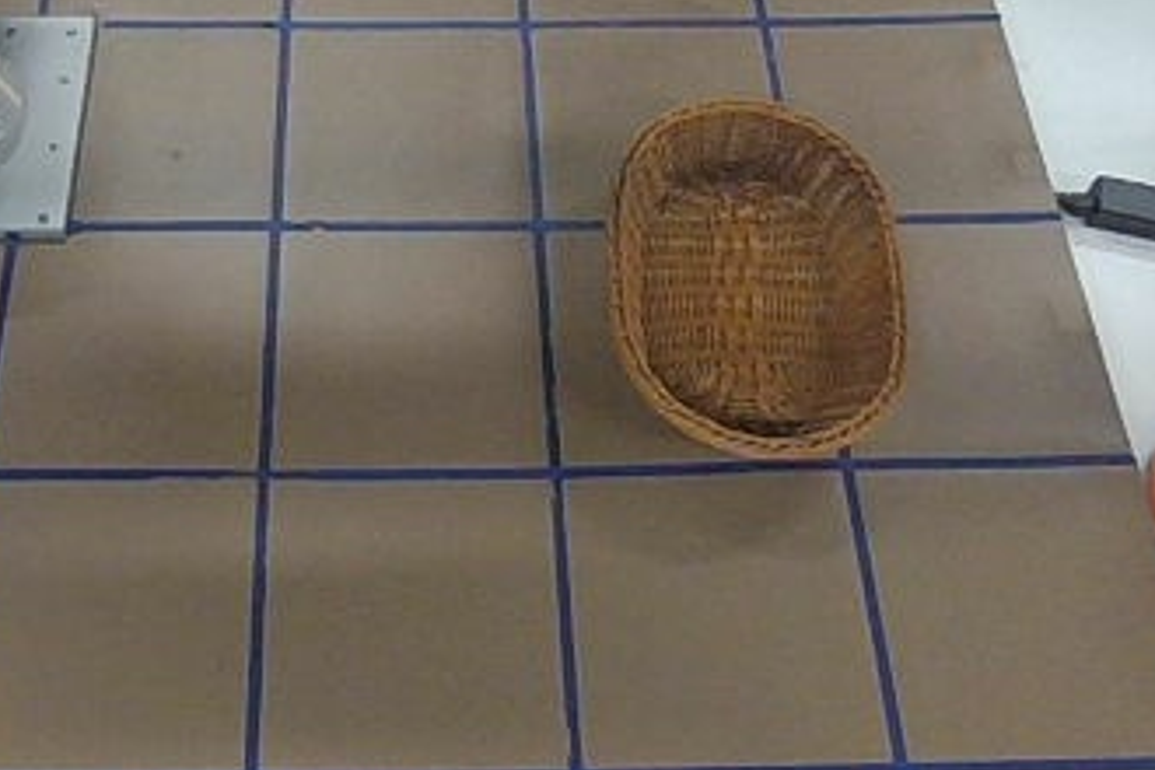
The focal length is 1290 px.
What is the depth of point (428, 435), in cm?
108.3
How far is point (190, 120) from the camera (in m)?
1.25
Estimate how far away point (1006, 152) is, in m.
1.22
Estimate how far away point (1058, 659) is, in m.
0.98
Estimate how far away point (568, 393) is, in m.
1.10
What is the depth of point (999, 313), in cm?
113.0
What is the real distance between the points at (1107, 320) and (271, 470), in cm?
79.7
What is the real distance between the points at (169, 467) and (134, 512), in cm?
4.6
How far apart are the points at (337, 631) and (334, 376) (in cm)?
21.9
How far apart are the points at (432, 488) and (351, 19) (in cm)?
50.5
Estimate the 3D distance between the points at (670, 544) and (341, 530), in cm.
26.4
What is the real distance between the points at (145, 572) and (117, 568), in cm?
2.3
